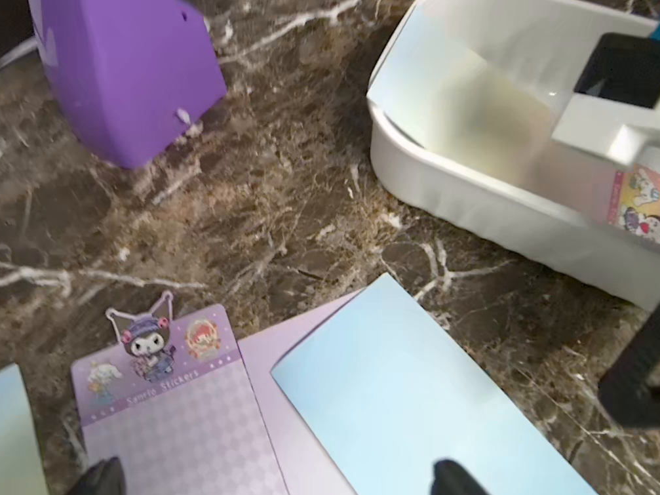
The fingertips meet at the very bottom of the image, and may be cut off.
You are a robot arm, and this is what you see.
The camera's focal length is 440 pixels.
Q: Is the storage box at (417, 167) on the left or right of the gripper as seen in the photo? Answer in a sentence.
A: Pretty sure it's right.
Q: What is the projected distance from the fingertips to the storage box at (417, 167) along the approach direction? Tell me briefly.
A: Roughly 0.192 meters ahead of the tips.
